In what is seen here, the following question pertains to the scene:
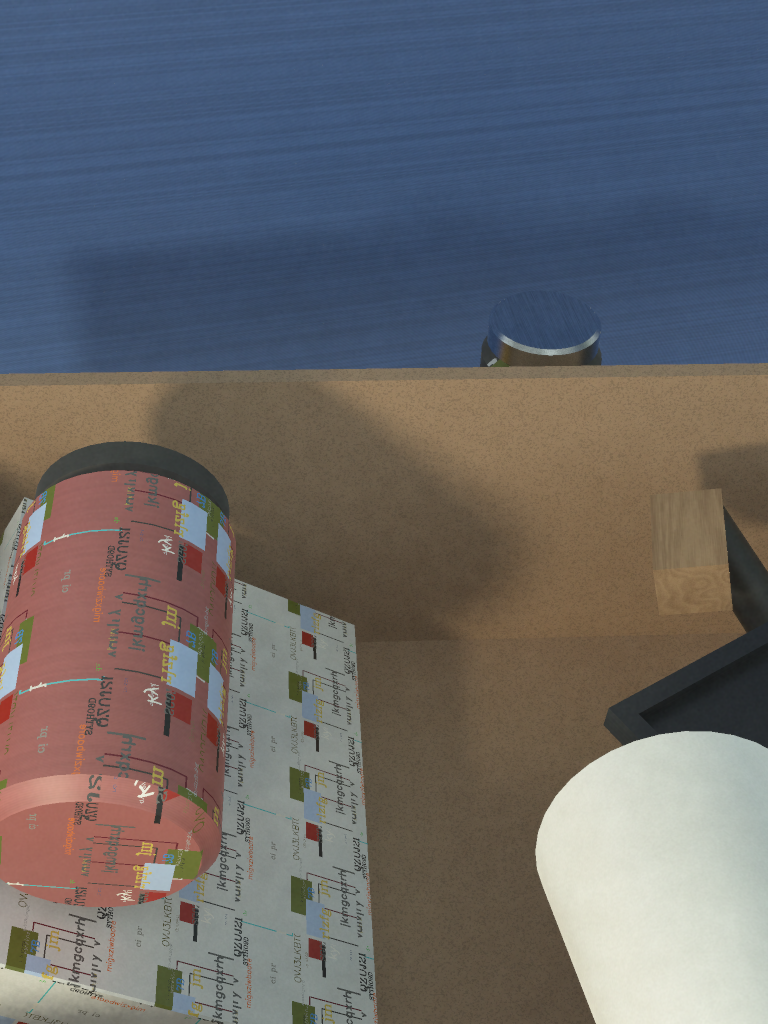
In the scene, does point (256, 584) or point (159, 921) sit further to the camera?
point (256, 584)

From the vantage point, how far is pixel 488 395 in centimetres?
65.3

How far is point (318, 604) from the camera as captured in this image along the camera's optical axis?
73.4 cm

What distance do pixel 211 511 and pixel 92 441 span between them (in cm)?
13.8

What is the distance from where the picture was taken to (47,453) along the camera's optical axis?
0.660 meters

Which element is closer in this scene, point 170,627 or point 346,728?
point 170,627

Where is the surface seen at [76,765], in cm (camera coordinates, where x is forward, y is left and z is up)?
(44.7, 9.4, -7.8)

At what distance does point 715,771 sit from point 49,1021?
24.2 cm

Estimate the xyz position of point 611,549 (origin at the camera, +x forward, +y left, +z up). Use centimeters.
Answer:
(72.0, -11.2, -1.9)

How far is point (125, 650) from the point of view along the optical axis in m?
0.478

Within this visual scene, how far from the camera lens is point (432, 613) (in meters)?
0.743

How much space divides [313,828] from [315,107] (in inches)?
16.50

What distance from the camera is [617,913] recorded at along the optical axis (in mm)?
414

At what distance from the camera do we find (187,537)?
0.522m

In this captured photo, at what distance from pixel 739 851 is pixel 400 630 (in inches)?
13.81

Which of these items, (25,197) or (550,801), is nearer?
(550,801)

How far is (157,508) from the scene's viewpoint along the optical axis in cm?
52.2

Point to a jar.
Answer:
(116, 678)
